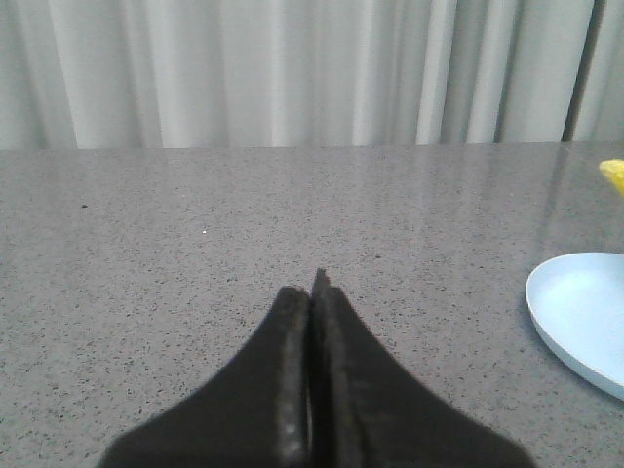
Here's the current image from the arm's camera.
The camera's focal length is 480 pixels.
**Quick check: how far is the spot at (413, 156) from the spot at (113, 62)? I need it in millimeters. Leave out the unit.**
473

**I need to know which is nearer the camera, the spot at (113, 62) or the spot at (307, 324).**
spot at (307, 324)

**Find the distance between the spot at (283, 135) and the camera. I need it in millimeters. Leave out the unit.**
772

